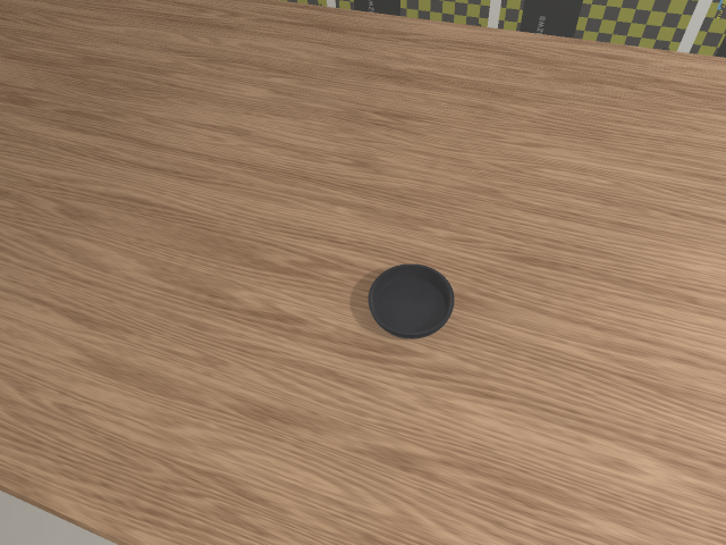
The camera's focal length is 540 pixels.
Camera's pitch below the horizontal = 53°
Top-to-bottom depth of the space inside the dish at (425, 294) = 0.9 centimetres
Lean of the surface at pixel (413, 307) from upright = 90°
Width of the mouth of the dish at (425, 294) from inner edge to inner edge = 4.8 centimetres
